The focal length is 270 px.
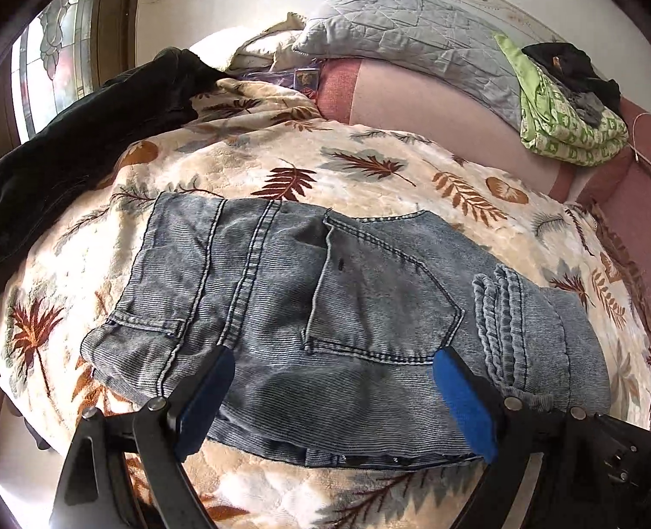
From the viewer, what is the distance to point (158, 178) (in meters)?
0.29

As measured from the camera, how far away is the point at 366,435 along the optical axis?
11.5 cm

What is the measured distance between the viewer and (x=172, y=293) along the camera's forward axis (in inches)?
6.21

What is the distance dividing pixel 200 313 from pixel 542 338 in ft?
0.99

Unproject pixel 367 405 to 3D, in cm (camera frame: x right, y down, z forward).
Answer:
(2.3, 7.8, 13.0)

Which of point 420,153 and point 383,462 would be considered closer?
point 383,462

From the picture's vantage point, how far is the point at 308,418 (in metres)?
0.11

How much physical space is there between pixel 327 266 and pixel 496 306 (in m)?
0.17

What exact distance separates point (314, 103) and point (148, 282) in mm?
623

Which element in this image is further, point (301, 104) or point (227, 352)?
point (301, 104)

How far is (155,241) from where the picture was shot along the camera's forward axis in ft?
0.59

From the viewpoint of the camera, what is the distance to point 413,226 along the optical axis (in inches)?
10.79

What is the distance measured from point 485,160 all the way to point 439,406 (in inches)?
26.10

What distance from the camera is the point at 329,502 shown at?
0.11 metres

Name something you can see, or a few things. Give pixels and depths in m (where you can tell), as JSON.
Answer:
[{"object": "window", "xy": [53, 67]}, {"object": "dark garment", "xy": [75, 152]}, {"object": "leaf-patterned blanket", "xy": [375, 165], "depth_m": 0.401}, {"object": "grey quilted pillow", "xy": [397, 27]}, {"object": "green patterned cloth", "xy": [568, 123]}, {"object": "pink mattress", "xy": [440, 101], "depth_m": 0.515}]

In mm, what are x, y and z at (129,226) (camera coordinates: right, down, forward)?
(-208, -43, 222)

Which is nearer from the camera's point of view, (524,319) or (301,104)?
(524,319)

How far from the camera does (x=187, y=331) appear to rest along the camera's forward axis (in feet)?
0.46
